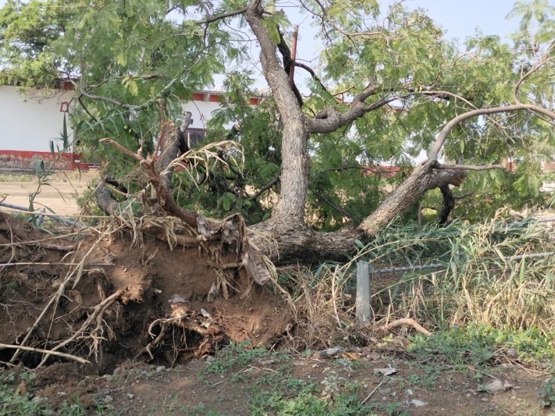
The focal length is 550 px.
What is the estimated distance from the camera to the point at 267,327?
4.63 m

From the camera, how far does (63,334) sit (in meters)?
4.21

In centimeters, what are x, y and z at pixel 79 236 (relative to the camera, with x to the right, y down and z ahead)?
(-190, 28, 530)

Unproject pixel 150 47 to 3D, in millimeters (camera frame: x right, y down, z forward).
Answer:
(-1667, -2103, 7227)

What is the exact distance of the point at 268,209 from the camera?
7832 mm

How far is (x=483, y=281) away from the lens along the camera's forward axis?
4.96 meters

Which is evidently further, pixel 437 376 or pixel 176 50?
pixel 176 50

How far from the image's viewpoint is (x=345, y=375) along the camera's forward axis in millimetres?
3777

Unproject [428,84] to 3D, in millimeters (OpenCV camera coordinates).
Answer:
(2032, -1667, 7430)

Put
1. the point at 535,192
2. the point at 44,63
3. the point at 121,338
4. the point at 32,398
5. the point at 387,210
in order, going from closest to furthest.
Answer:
the point at 32,398
the point at 121,338
the point at 387,210
the point at 535,192
the point at 44,63

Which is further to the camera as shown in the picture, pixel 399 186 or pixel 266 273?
pixel 399 186

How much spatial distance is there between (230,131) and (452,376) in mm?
5102

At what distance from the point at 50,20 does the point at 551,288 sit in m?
20.8

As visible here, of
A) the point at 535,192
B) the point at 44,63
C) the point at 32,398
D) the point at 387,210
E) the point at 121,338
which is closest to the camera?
the point at 32,398

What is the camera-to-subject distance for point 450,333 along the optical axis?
4.50 metres

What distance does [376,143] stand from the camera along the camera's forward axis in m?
7.99

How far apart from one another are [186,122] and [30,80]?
16004 millimetres

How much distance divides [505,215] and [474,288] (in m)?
1.99

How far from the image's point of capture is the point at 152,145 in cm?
755

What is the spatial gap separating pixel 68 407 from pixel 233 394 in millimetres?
1002

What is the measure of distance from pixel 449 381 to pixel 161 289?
7.85 feet

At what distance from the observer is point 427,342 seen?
4.39m
